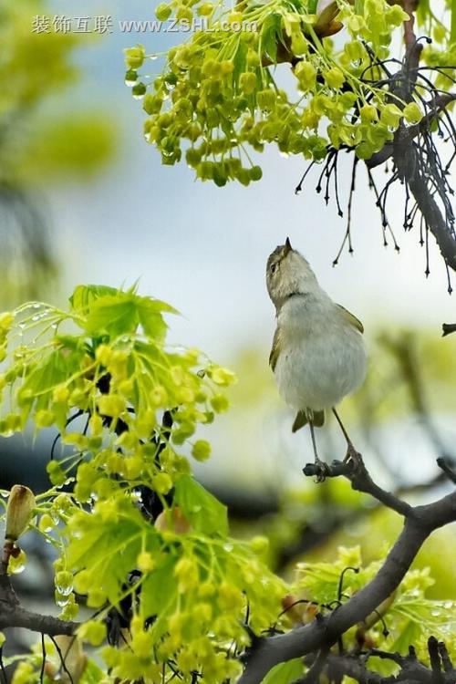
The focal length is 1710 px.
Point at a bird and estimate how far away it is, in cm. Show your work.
Location: (312, 345)
Edges: (288, 239), (323, 478)
Size in pixels = √((323 - 288)² + (478 - 239)²) = 242 px
True size ≈ 10.5 cm
Distance = focal length · true size / size in pixels = 1710 · 10.5 / 242 = 74.2 cm
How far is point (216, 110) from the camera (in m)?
0.576
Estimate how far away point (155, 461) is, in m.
0.489
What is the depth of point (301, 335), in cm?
74.1
